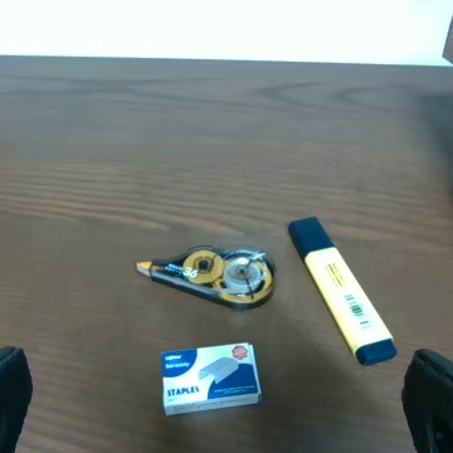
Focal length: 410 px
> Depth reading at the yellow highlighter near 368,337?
23.9 cm from the camera.
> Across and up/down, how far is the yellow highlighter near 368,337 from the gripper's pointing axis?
Shift 9.1 cm to the right and 9.1 cm down.
